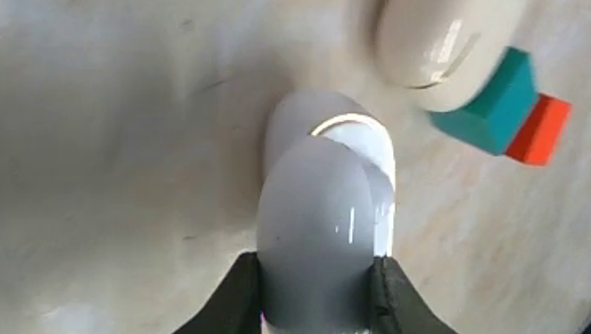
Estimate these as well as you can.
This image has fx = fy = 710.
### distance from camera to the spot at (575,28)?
Along the camera's viewing axis, the spot at (575,28) is 0.298 metres out.

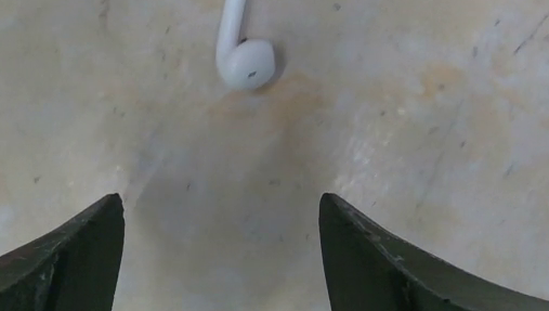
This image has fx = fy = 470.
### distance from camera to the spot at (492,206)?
Along the camera's viewing axis, the spot at (492,206) is 0.170 metres out.

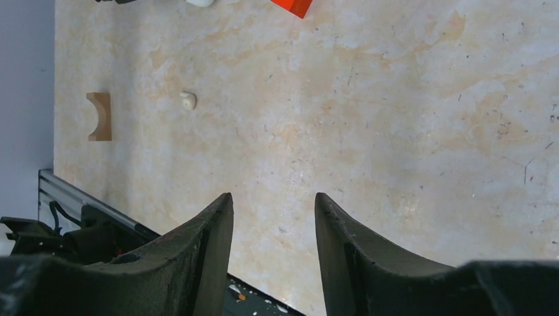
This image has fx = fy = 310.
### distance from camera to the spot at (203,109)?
Along the camera's viewing axis, the spot at (203,109) is 0.368 metres out.

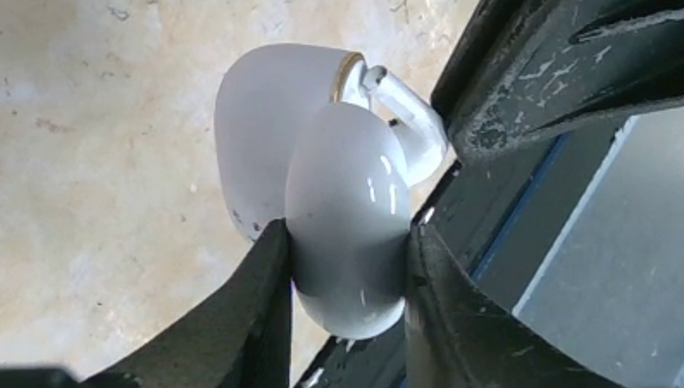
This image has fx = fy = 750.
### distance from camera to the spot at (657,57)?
Along the camera's viewing axis, the spot at (657,57) is 0.147 metres out.

